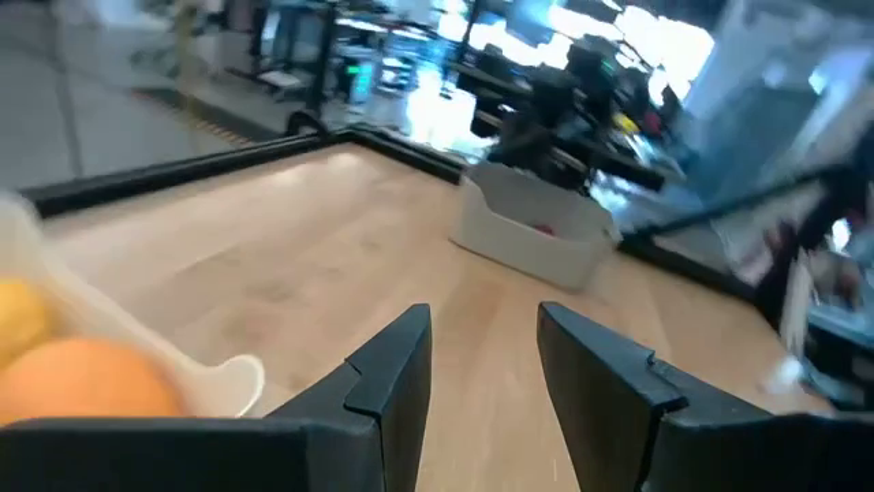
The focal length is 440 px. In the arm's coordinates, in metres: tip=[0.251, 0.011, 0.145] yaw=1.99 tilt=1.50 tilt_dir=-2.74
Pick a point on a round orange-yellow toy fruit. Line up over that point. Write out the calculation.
Round orange-yellow toy fruit: pixel (83, 376)
Where the gripper would land: below the image
Error right in the image ~ -0.132 m
Error up in the image ~ 0.049 m
Image right, in the arm's axes = (cos(yaw), sin(yaw)) = (cos(1.99), sin(1.99)) = (-0.407, 0.913)
Image up, in the arm's axes = (-sin(yaw), cos(yaw)) = (-0.913, -0.407)
Move = error right * image right + error up * image up = -0.132 * (-0.407, 0.913) + 0.049 * (-0.913, -0.407) = (0.009, -0.140) m
New position = tip + move = (0.251, 0.011) + (0.009, -0.140) = (0.260, -0.129) m
Distance to move = sqrt(0.009**2 + (-0.140)**2) = 0.140 m
Lined up before the move (within 0.02 m)? 0.140 >= 0.02, so no
